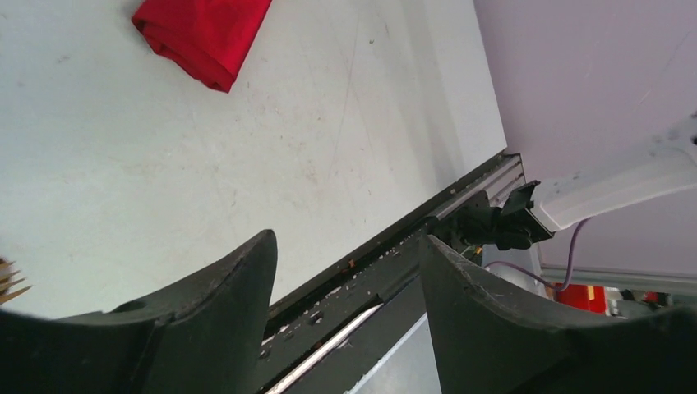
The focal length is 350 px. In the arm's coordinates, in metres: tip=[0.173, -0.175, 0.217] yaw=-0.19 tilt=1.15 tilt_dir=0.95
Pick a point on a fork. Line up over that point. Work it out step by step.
Fork: pixel (8, 295)
Spot straight below the gripper: (180, 237)
Offset right in the image ≈ -0.105 m
Offset up in the image ≈ -0.035 m
Image right, in the arm's axes = (cos(yaw), sin(yaw)) = (cos(-0.19), sin(-0.19)) = (0.982, -0.189)
Image up, in the arm's axes = (-sin(yaw), cos(yaw)) = (0.189, 0.982)
Move = offset right × image right + offset up × image up = -0.105 × (0.982, -0.189) + (-0.035) × (0.189, 0.982) = (-0.110, -0.015) m
Goal = tip + move = (0.173, -0.175) + (-0.110, -0.015) = (0.063, -0.190) m
Distance to move = √((-0.110)² + (-0.015)²) = 0.111 m
Lined up before the move (within 0.02 m)? 0.111 ≥ 0.02, so no
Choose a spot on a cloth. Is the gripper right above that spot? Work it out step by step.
Cloth: pixel (199, 32)
Spot straight below the gripper: (180, 237)
Offset right in the image ≈ -0.002 m
Offset up in the image ≈ 0.175 m
Image right, in the arm's axes = (cos(yaw), sin(yaw)) = (cos(-0.19), sin(-0.19)) = (0.982, -0.189)
Image up, in the arm's axes = (-sin(yaw), cos(yaw)) = (0.189, 0.982)
Move = offset right × image right + offset up × image up = -0.002 × (0.982, -0.189) + 0.175 × (0.189, 0.982) = (0.031, 0.172) m
Goal = tip + move = (0.173, -0.175) + (0.031, 0.172) = (0.204, -0.003) m
Distance to move = √(0.031² + 0.172²) = 0.175 m
Lined up (within 0.02 m)? 0.175 ≥ 0.02, so no
